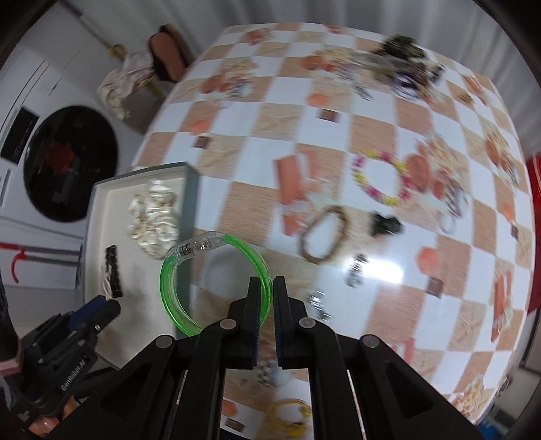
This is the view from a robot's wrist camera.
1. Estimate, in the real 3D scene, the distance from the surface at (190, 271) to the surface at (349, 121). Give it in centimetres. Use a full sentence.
The segment joining the surface at (190, 271) and the surface at (349, 121) has a length of 27.4 cm.
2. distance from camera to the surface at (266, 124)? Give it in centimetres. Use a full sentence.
The range from the camera to the surface at (266, 124) is 25.2 cm.
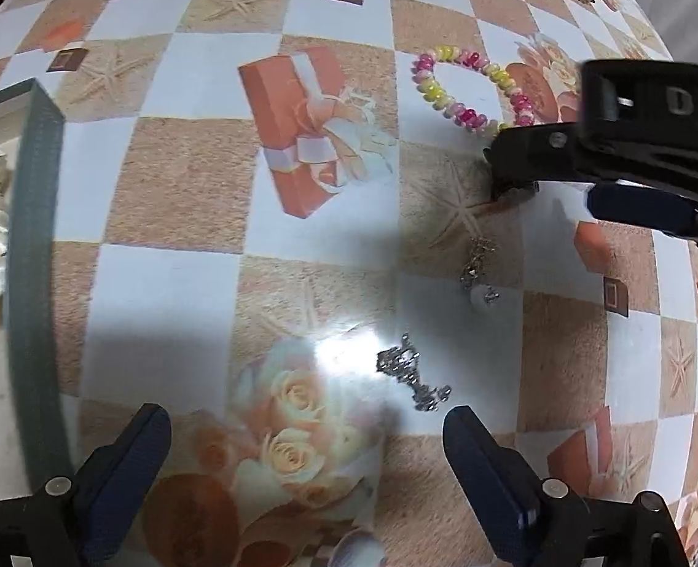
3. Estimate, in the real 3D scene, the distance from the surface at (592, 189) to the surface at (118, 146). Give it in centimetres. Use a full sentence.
The segment joining the surface at (592, 189) and the surface at (118, 146) has a length of 23.3 cm.
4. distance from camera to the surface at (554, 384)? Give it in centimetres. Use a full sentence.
The range from the camera to the surface at (554, 384) is 16.2 cm.
